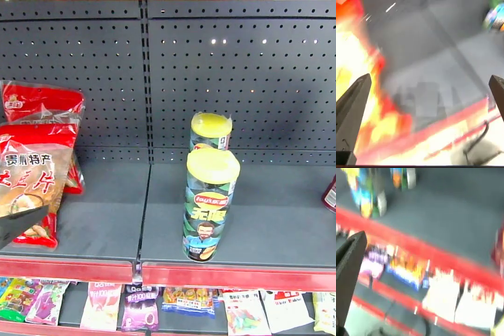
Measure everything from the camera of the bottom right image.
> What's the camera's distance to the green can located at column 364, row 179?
Maybe 34.1 cm.
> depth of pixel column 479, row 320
Approximately 68.6 cm.
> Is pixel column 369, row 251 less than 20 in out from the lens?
Nope.
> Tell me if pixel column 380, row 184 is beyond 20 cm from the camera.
Yep.
